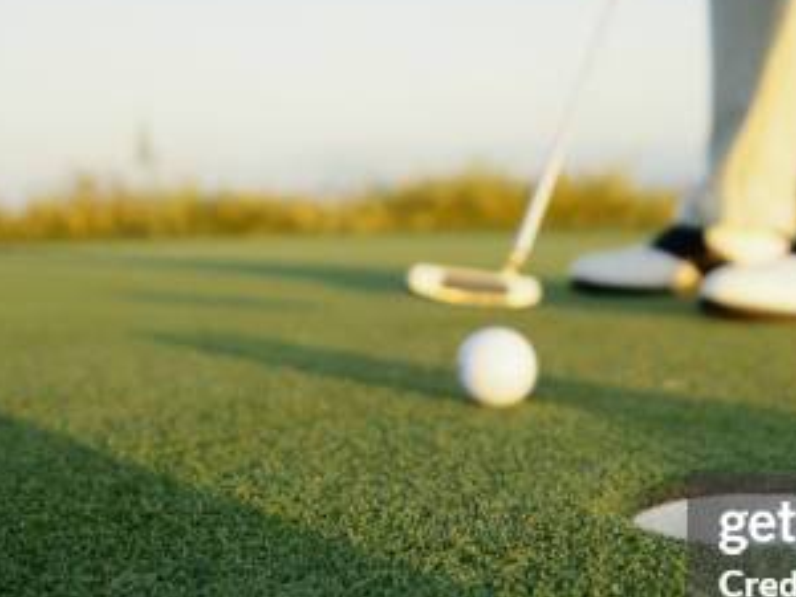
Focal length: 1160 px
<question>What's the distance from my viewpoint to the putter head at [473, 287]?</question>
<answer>Approximately 105.0 cm.</answer>
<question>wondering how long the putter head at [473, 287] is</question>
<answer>Approximately 11.7 cm.</answer>
